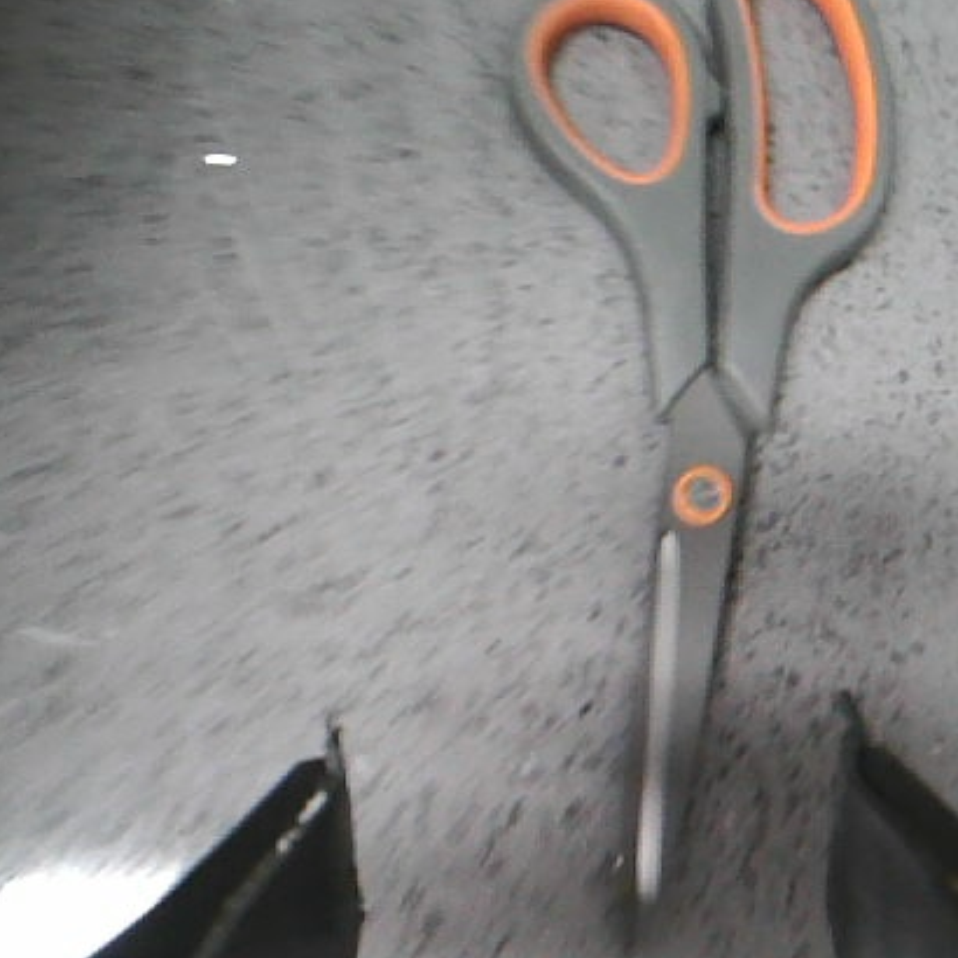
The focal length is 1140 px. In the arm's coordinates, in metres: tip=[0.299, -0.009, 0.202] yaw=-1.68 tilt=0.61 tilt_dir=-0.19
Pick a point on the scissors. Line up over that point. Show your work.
Scissors: at (723, 297)
Where the gripper would land: (570, 826)
Gap right in the image ~ 0.032 m
Gap up in the image ~ 0.099 m
Image right, in the arm's axes = (cos(yaw), sin(yaw)) = (cos(-1.68), sin(-1.68)) = (-0.109, -0.994)
Image up, in the arm's axes = (-sin(yaw), cos(yaw)) = (0.994, -0.109)
Move = gap right * image right + gap up * image up = 0.032 * (-0.109, -0.994) + 0.099 * (0.994, -0.109) = (0.095, -0.043) m
New position = tip + move = (0.299, -0.009) + (0.095, -0.043) = (0.394, -0.052) m
Distance to move = sqrt(0.095**2 + (-0.043)**2) = 0.104 m
Lined up to begin with (within 0.02 m)? 0.104 >= 0.02, so no
